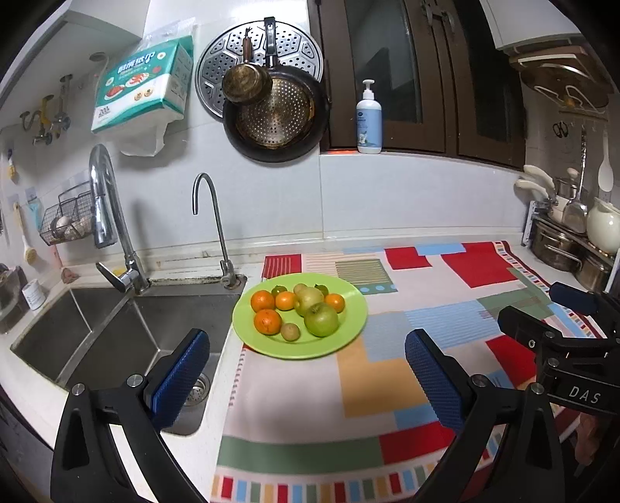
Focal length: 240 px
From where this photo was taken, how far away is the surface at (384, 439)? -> around 191 millimetres
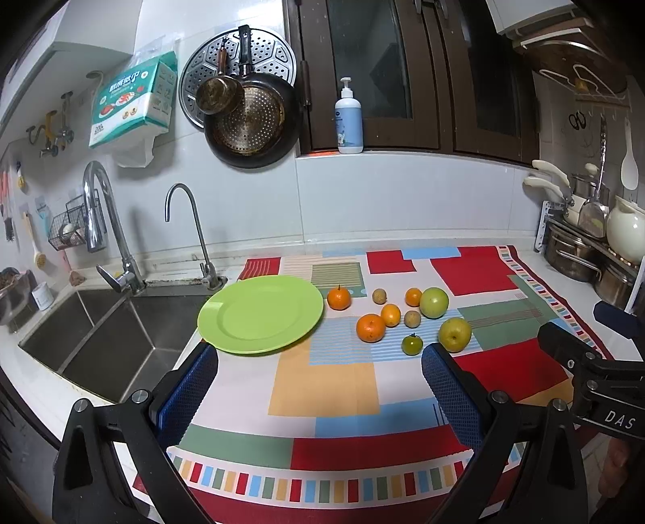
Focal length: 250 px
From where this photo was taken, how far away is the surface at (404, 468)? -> around 175 millimetres
